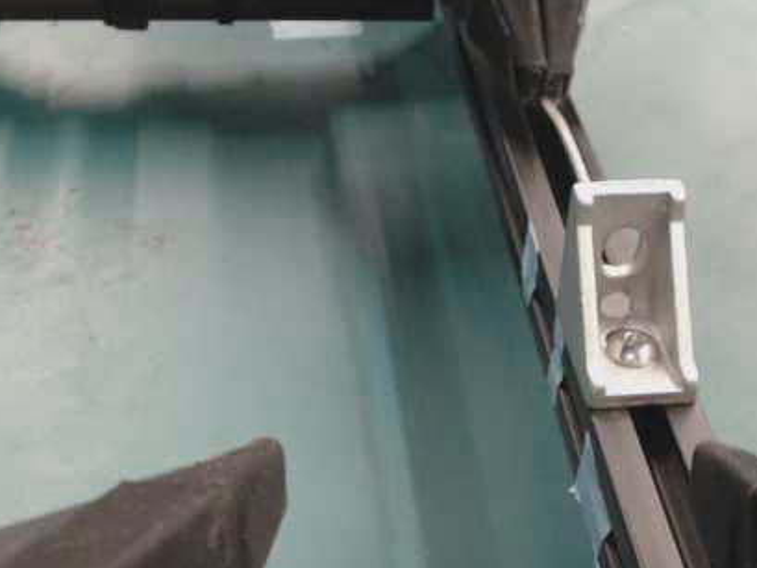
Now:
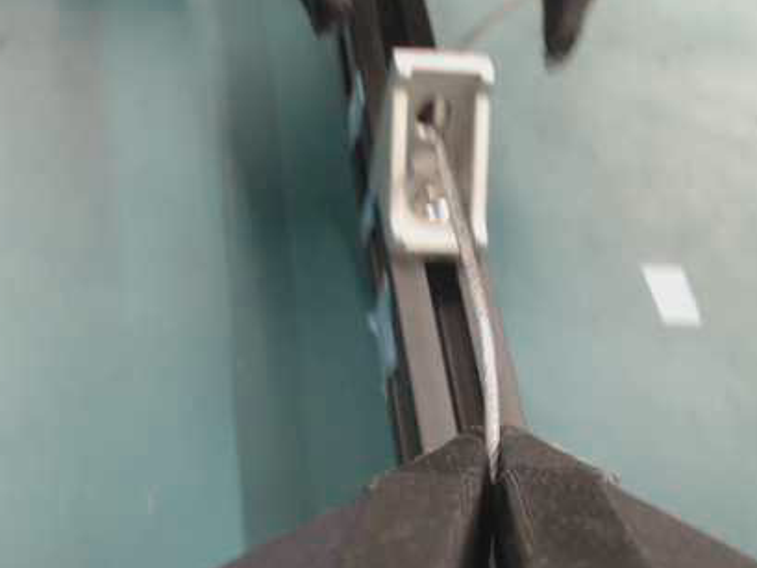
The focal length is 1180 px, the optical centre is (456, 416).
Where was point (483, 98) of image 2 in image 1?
[676, 221]
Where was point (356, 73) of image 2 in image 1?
[528, 219]
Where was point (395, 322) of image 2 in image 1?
[603, 482]
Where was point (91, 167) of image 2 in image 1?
[256, 357]
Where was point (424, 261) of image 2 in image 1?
[629, 407]
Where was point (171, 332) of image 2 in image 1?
[351, 520]
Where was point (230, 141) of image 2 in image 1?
[397, 317]
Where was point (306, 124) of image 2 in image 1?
[475, 293]
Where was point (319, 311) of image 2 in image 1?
[510, 484]
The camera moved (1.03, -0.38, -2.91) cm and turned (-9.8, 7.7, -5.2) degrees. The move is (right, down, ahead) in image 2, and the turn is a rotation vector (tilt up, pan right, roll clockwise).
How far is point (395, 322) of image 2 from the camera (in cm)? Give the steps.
Match in image 1: (603, 482)
Lens distortion: small
Without the rotation = (603, 482) rotated by (9.8, -7.7, 5.2) degrees = (446, 286)
Disparity in x = 446 - 395 = 51 px
Pixels from centre = 446 - 456 = -10 px
Depth = (focal length × move right - pixels from centre × move ahead) / disparity = (1180 × 1.03 - (-10) × (-2.91)) / 51 = (1215.4 - 29.1) / 51 = 1186.3 / 51 = 23.3 cm
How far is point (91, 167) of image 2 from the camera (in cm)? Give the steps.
Match in image 1: (256, 357)
Lens distortion: small
Without the rotation = (256, 357) rotated by (9.8, -7.7, 5.2) degrees = (97, 119)
Disparity in y = 119 - 167 = -48 px
Pixels from centre = 119 - 416 = -297 px
Depth = (focal length × move down - pixels from centre × move ahead) / disparity = (1180 × (-0.38) - (-297) × (-2.91)) / (-48) = (-448.4 - 864.27) / (-48) = -1312.67 / (-48) = 27.3 cm
